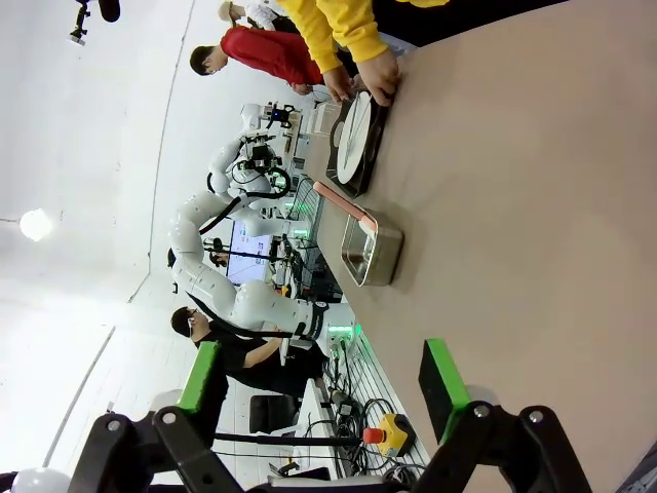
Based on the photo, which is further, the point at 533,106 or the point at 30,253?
the point at 30,253

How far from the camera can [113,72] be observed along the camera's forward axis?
309.1cm

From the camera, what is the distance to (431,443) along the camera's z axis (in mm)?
453

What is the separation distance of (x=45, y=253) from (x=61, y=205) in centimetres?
62.4

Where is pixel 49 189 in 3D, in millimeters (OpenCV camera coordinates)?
(-3115, -720, 3272)

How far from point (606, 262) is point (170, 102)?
12.932 ft

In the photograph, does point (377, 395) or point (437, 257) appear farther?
point (377, 395)

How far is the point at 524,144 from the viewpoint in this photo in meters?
0.376

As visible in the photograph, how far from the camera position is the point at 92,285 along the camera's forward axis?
12.209 ft

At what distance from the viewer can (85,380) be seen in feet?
8.681

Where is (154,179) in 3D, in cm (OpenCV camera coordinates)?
(-184.1, -78.8, 356.7)

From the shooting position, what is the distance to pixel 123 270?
3.759 meters

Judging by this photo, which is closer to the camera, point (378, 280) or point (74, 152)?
point (378, 280)

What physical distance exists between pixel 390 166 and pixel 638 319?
59.9cm

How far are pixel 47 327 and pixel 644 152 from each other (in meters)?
4.325

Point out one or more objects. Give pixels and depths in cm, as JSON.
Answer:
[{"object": "tray", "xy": [372, 150], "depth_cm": 85.2}]

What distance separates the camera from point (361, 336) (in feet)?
3.767

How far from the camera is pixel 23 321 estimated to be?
2903 mm
